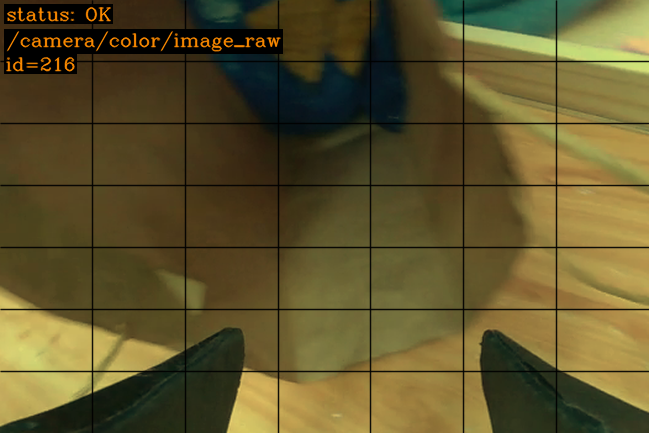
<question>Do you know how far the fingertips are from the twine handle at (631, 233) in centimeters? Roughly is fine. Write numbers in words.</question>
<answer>Twenty-five centimetres.</answer>
